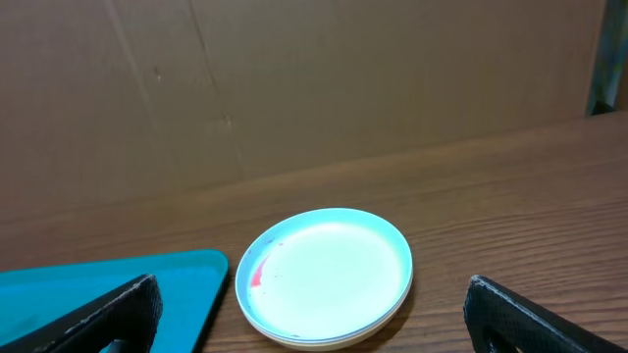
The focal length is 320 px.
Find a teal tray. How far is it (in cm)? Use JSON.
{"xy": [119, 275], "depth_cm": 43.6}
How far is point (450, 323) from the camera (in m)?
0.273
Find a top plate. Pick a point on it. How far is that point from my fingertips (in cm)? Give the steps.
Where the fingertips would meet: at (310, 292), depth ≈ 9.5 cm
Top plate: at (334, 270), depth ≈ 34.7 cm
Ahead = object depth − fingertip depth = 34.7 − 9.5 = 25.2 cm
Right of the fingertips ≈ 2.5 cm
Down from the fingertips ≈ 6.9 cm
Straight-line distance = √(ahead² + right² + down²) = √(25.2² + 2.5² + 6.9²) = 26.2 cm
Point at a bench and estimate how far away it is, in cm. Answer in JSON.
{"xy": [510, 216], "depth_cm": 37.5}
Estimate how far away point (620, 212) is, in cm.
34.2
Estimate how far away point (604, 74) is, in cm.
54.2
